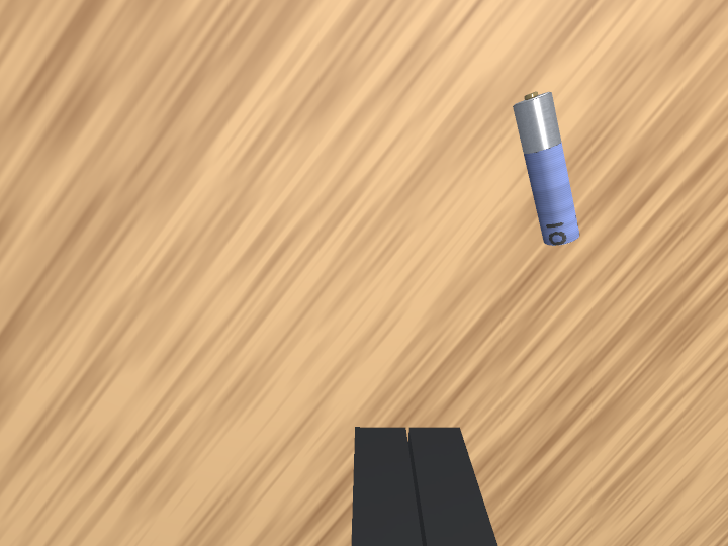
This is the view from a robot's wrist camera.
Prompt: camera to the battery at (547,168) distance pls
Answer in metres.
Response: about 0.113 metres

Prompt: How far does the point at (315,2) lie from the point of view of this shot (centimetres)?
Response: about 10.1 centimetres

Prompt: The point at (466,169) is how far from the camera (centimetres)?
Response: about 11.9 centimetres

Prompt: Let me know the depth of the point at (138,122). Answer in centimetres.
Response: about 10.1 centimetres

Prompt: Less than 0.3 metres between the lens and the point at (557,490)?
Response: yes

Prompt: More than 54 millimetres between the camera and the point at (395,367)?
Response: yes

